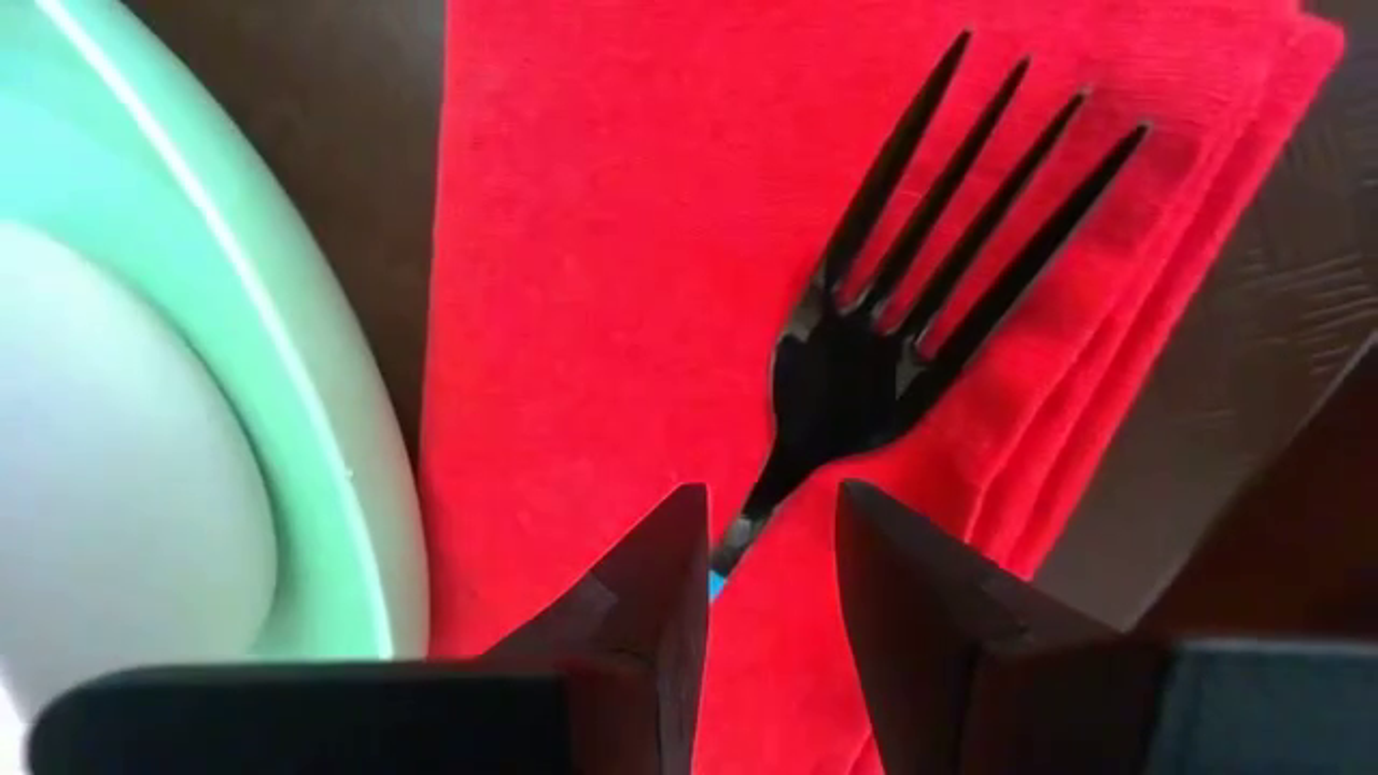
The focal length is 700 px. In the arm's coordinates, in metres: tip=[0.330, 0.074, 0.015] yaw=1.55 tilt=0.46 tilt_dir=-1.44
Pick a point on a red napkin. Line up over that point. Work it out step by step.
Red napkin: at (668, 125)
Going straight down, the gripper lands at: (788, 481)
Offset right in the picture ≈ -0.023 m
Offset up in the picture ≈ 0.055 m
Picture right, in the arm's axes = (cos(yaw), sin(yaw)) = (cos(1.55), sin(1.55)) = (0.021, 1.000)
Picture up, in the arm's axes = (-sin(yaw), cos(yaw)) = (-1.000, 0.021)
Move = offset right * picture right + offset up * picture up = -0.023 * (0.021, 1.000) + 0.055 * (-1.000, 0.021) = (-0.055, -0.022) m
Goal = tip + move = (0.330, 0.074) + (-0.055, -0.022) = (0.275, 0.052) m
Distance to move = sqrt((-0.055)^2 + (-0.022)^2) = 0.059 m
Lined up already (within 0.02 m)? 0.059 >= 0.02, so no
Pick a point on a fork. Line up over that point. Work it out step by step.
Fork: at (858, 386)
Going straight down, the gripper lands at: (788, 481)
Offset right in the picture ≈ 0.009 m
Offset up in the picture ≈ 0.018 m
Picture right, in the arm's axes = (cos(yaw), sin(yaw)) = (cos(1.55), sin(1.55)) = (0.021, 1.000)
Picture up, in the arm's axes = (-sin(yaw), cos(yaw)) = (-1.000, 0.021)
Move = offset right * picture right + offset up * picture up = 0.009 * (0.021, 1.000) + 0.018 * (-1.000, 0.021) = (-0.018, 0.009) m
Goal = tip + move = (0.330, 0.074) + (-0.018, 0.009) = (0.312, 0.083) m
Distance to move = sqrt((-0.018)^2 + 0.009^2) = 0.02012 m
Lined up already (within 0.02 m)? 0.02012 >= 0.02, so no
